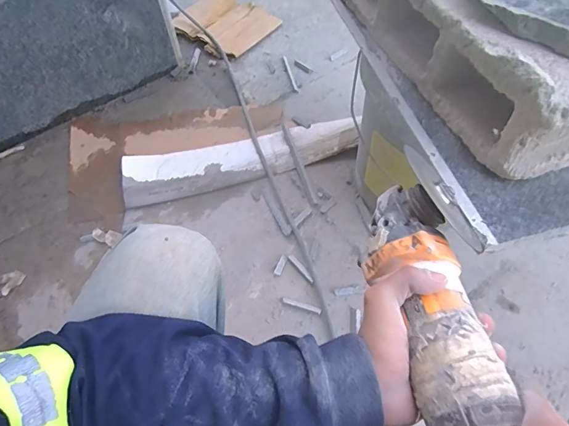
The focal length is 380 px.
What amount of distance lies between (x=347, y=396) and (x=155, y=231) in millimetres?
199

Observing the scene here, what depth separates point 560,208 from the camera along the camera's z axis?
1.208ft

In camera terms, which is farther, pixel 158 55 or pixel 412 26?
pixel 158 55

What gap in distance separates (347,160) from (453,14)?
46.0 cm

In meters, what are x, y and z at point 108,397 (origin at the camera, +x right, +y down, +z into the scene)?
(-0.111, 0.116, 0.235)

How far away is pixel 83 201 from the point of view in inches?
30.85

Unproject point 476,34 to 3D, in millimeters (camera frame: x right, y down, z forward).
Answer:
(173, -162, 357)

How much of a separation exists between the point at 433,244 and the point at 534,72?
157 mm

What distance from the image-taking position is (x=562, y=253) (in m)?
0.716

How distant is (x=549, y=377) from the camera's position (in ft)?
2.001

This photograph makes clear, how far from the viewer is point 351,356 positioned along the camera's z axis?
0.270 metres

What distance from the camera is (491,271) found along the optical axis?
70.1 cm

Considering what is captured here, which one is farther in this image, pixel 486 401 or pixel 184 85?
pixel 184 85

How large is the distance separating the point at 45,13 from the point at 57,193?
36.2 centimetres

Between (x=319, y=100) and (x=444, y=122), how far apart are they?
0.553 m

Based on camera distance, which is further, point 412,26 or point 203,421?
point 412,26

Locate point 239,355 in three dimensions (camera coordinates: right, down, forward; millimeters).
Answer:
(-31, 99, 264)

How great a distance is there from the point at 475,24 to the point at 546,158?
0.141 m

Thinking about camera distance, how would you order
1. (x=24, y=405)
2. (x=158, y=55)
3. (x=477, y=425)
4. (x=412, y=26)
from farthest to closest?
(x=158, y=55), (x=412, y=26), (x=477, y=425), (x=24, y=405)

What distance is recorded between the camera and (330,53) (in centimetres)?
103.6

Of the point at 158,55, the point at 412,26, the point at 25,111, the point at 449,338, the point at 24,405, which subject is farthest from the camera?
the point at 158,55

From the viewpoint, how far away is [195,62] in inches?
40.21

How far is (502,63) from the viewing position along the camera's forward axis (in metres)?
0.332
